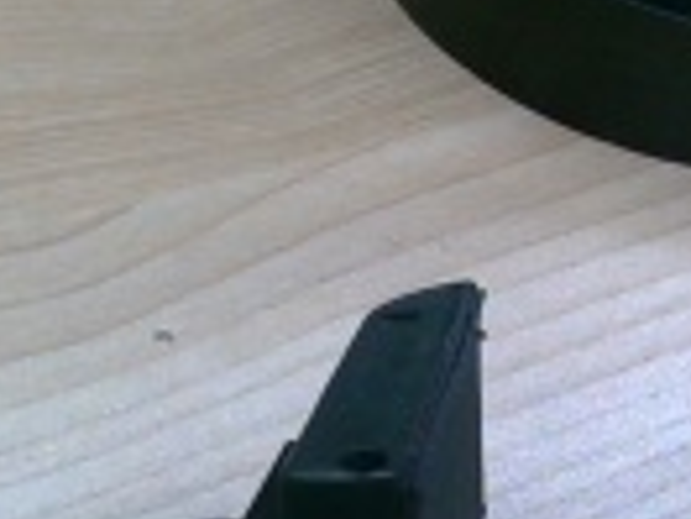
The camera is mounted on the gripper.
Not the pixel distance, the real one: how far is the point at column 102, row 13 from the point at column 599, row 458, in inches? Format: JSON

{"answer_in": 4.6}

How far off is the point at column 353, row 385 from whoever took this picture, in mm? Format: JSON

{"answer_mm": 87}

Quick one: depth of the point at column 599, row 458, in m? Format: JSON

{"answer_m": 0.156}

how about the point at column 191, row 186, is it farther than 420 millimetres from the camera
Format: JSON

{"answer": false}

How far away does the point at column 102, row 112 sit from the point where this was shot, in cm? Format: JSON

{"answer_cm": 19.8}

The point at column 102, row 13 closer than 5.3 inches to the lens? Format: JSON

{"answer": false}

